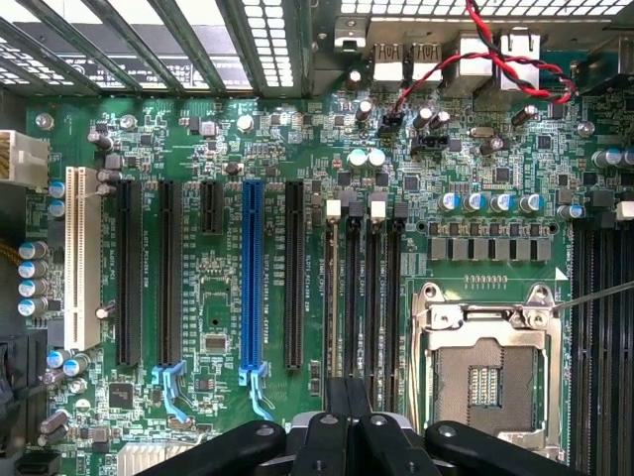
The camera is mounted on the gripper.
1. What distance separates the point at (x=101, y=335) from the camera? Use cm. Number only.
19.6
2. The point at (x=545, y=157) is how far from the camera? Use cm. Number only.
19.7
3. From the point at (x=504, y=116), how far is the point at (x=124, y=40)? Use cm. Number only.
17.5
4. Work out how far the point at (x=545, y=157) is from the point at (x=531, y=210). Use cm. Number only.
3.1
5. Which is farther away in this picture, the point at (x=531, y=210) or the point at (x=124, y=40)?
point at (x=531, y=210)
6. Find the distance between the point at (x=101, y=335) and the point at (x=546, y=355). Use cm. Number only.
22.5
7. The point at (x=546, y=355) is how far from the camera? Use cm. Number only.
19.4
